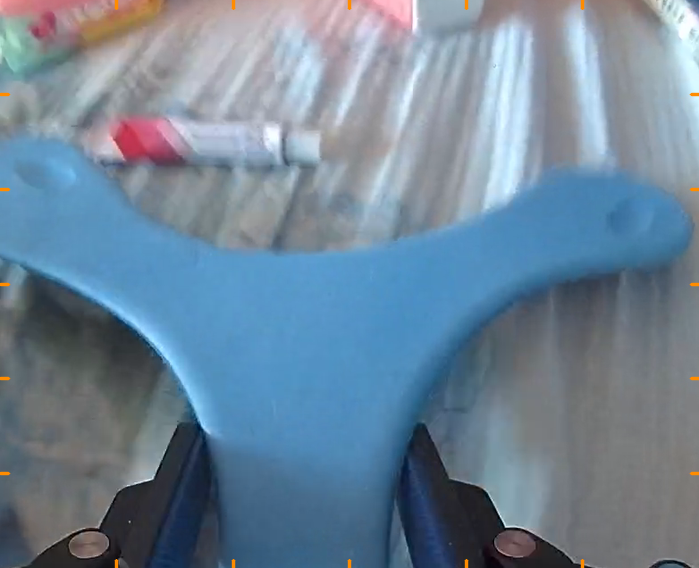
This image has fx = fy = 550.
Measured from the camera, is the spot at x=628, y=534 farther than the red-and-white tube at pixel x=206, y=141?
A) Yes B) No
B

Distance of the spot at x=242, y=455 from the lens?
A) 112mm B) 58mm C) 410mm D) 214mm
A

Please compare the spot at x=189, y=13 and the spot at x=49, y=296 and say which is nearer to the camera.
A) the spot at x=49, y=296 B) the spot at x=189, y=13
A

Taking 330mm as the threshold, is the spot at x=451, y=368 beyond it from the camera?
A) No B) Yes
A

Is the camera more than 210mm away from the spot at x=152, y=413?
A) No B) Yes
A

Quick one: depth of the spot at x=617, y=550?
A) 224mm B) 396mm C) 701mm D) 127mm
D

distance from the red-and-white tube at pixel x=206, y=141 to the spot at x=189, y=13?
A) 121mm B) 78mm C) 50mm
A

